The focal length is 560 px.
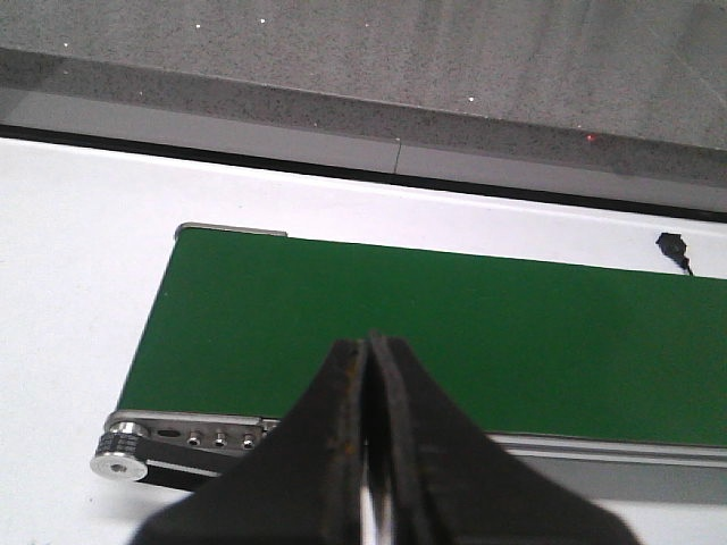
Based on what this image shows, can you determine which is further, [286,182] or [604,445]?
[286,182]

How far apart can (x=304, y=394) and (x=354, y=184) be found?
20.54 inches

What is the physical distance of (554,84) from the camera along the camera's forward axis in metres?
0.64

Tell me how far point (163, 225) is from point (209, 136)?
11.9 centimetres

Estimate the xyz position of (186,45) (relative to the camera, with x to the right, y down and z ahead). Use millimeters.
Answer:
(-180, -205, 570)

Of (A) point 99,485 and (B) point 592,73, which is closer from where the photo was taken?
(A) point 99,485

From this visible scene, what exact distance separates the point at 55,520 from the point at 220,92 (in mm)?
377

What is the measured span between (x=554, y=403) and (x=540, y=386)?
13 mm

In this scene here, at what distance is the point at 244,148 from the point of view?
0.59 m

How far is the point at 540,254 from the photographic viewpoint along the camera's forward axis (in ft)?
1.85

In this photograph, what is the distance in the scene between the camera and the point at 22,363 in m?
0.39

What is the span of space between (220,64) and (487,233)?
31.5 centimetres

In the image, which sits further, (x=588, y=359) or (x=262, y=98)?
(x=262, y=98)

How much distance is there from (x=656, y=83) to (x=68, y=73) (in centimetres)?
65.6

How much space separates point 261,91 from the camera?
0.54m

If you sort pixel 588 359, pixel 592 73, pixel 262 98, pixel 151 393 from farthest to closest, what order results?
pixel 592 73 → pixel 262 98 → pixel 588 359 → pixel 151 393

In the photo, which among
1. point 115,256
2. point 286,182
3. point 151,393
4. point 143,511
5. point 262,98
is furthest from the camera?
point 286,182

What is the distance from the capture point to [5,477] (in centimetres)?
33.3

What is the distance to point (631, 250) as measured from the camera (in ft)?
1.93

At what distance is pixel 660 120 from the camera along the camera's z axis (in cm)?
61.1

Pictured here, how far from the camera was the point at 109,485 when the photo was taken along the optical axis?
0.34 metres

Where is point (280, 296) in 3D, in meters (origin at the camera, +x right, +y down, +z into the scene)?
(-0.057, 0.032, 0.376)

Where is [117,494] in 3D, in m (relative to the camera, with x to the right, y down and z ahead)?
(-0.148, 0.147, 0.338)
